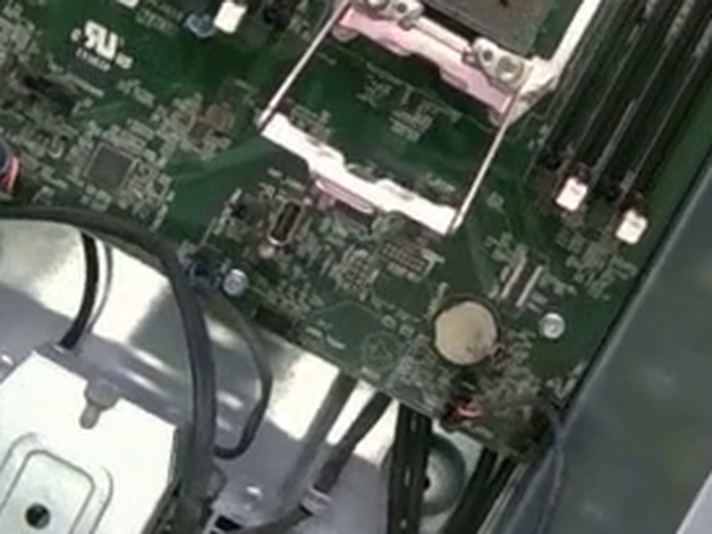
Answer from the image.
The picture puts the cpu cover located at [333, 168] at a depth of 27.8 centimeters.
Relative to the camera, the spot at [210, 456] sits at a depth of 27.4 centimeters.
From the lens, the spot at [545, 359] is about 33.1 centimeters away.
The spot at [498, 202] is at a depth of 32.4 centimeters.
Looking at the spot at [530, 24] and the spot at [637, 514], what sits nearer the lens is the spot at [637, 514].
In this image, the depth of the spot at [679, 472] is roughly 20.3 centimeters.
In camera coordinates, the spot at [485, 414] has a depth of 33.2 centimeters.
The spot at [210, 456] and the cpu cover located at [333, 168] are 8.0 centimeters apart.
